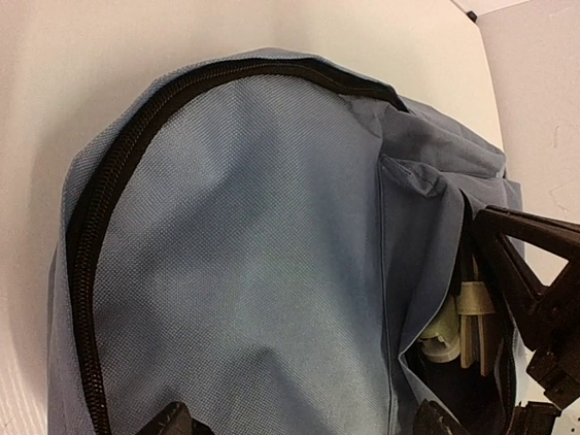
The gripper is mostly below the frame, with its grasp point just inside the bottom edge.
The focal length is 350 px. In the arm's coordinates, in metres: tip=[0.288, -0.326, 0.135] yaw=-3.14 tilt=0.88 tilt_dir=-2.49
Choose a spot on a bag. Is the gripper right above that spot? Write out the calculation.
Bag: pixel (262, 221)
Going straight down, the gripper lands at: (206, 367)
Error right in the picture ≈ 0.023 m
Error up in the picture ≈ 0.063 m
Picture right, in the arm's axes = (cos(yaw), sin(yaw)) = (cos(-3.14), sin(-3.14)) = (-1.000, -0.002)
Picture up, in the arm's axes = (-sin(yaw), cos(yaw)) = (0.002, -1.000)
Move = error right × picture right + error up × picture up = 0.023 × (-1.000, -0.002) + 0.063 × (0.002, -1.000) = (-0.023, -0.063) m
Target = tip + move = (0.288, -0.326) + (-0.023, -0.063) = (0.265, -0.389) m
Length of the move = √((-0.023)² + (-0.063)²) = 0.067 m
Lined up (within 0.02 m)? 0.067 ≥ 0.02, so no
